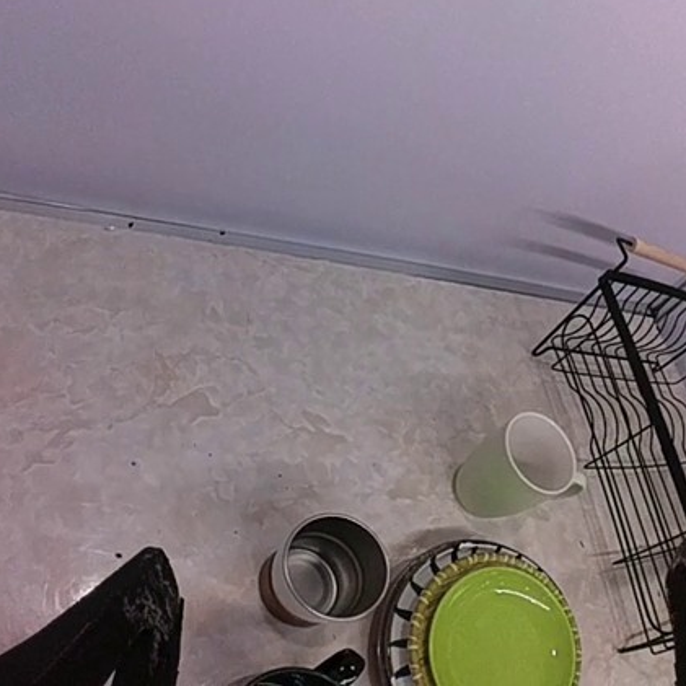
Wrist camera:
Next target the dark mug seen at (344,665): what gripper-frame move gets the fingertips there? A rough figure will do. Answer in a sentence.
It's 47 mm left, 281 mm down and 126 mm forward.
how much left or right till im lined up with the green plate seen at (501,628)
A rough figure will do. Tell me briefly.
Close to 73 mm right.
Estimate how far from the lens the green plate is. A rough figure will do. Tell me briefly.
426 mm or so.
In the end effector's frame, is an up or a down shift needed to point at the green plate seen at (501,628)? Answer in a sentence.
To aim directly at the green plate seen at (501,628), the end effector must shift, in its own frame, down.
